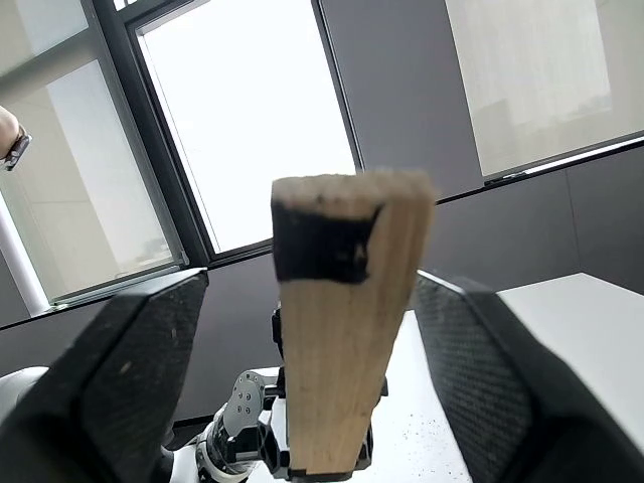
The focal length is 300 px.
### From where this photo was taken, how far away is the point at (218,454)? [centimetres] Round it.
31 centimeters

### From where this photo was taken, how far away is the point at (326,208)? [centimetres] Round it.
6 centimeters

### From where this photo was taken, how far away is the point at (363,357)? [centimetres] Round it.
9 centimeters

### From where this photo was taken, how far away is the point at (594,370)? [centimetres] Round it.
47 centimeters

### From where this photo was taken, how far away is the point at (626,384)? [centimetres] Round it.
42 centimeters

